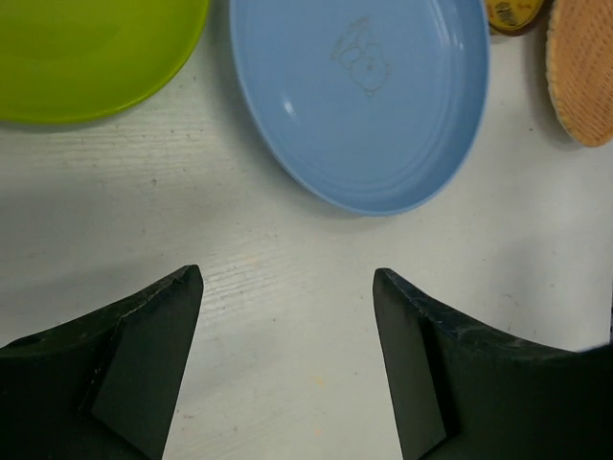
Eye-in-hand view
hey which is further back, the spot at pixel (x=385, y=397) or the spot at pixel (x=220, y=35) -> That's the spot at pixel (x=385, y=397).
hey which is further back, the spot at pixel (x=316, y=343) or the lime green plate at (x=86, y=47) -> That's the spot at pixel (x=316, y=343).
hey which is further back, the spot at pixel (x=28, y=322) or the spot at pixel (x=577, y=21) -> That's the spot at pixel (x=577, y=21).
hey which is further back, the spot at pixel (x=34, y=232) or the spot at pixel (x=388, y=406) -> That's the spot at pixel (x=388, y=406).
